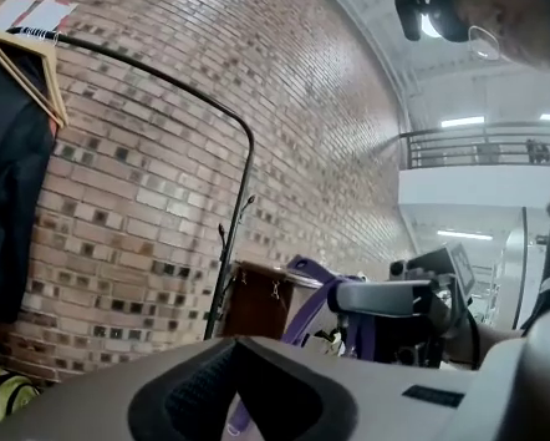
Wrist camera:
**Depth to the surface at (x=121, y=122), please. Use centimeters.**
About 53.8 centimeters.

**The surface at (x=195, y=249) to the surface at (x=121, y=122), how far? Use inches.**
Estimated: 23.8 inches.

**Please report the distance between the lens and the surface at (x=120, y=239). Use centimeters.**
Maybe 53.8 centimeters.

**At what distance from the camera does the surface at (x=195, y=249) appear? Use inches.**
About 29.5 inches.

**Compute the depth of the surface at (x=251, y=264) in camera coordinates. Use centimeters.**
About 76.2 centimeters.

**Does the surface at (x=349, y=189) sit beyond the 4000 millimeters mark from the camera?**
No

